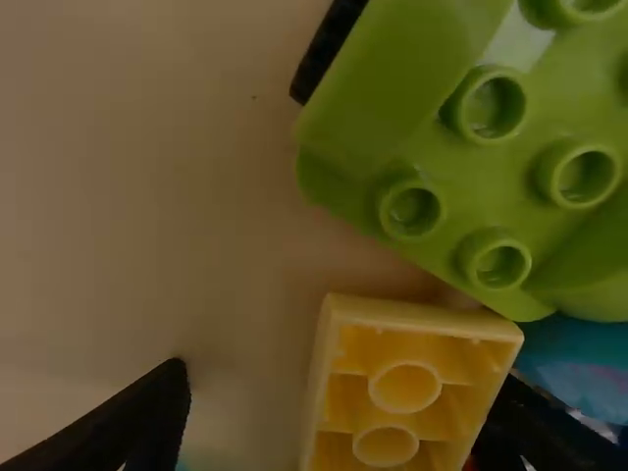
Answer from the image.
How far must the end effector travel sideways and vertically to aim directly at the blue block @ <584, 368>? Use metres.
0.045 m to the right / 0.024 m up

Based on this wrist cam shot, is the yellow block @ <422, 316> left of where the TCP is now?
no

